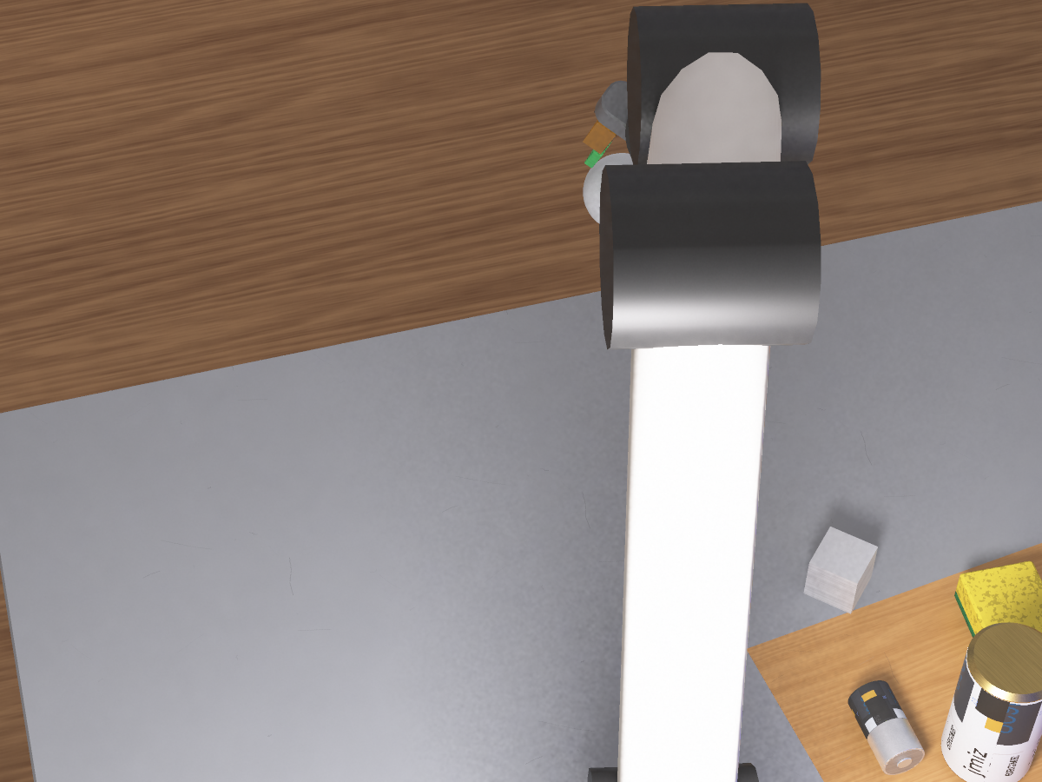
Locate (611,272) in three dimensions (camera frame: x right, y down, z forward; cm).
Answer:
(4.4, -5.7, 103.5)

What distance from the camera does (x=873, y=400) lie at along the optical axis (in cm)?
179.0

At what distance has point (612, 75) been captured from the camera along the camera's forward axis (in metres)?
2.980

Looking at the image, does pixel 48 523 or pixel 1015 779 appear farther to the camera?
pixel 48 523

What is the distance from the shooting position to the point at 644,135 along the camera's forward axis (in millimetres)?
1195

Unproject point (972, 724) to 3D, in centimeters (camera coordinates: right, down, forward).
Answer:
(31.6, 23.3, 149.9)

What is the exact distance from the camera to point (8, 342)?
8.670 ft

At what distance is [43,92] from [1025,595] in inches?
69.73

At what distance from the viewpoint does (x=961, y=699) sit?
1501 mm

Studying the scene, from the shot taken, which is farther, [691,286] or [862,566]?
[862,566]

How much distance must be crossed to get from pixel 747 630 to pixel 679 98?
0.974ft

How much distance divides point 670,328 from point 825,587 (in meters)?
0.647

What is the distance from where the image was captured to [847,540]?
164.4 centimetres

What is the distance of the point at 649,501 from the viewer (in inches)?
44.36

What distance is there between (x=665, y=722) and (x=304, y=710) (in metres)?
0.456

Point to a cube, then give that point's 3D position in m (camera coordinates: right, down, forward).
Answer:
(840, 570), at (0.242, 0.136, 1.626)

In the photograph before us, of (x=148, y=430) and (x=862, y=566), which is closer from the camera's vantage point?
(x=862, y=566)

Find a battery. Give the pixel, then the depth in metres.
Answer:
(886, 727), 1.544 metres

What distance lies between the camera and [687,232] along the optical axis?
3.364 feet
